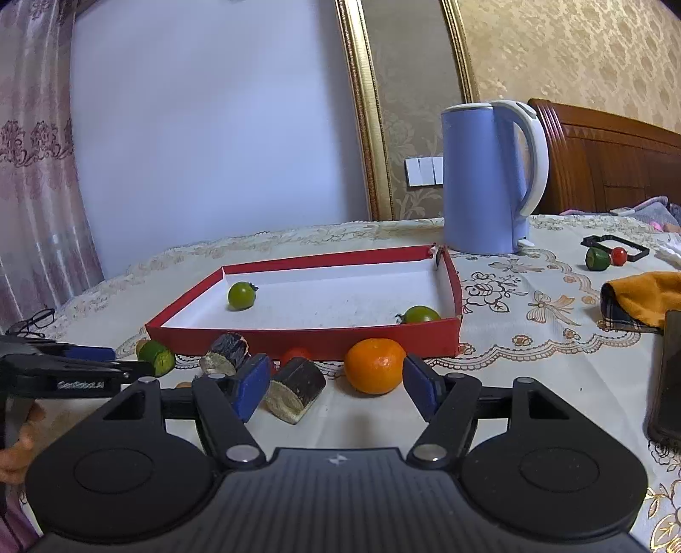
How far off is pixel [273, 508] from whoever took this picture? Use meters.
0.042
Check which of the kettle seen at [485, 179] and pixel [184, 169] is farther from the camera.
pixel [184, 169]
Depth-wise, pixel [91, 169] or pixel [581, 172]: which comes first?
pixel [581, 172]
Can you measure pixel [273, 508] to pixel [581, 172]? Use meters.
1.253
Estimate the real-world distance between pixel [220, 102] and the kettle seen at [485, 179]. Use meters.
0.976
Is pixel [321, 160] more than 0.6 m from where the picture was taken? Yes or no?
Yes
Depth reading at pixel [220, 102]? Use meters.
0.953
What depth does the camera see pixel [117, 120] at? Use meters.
0.953
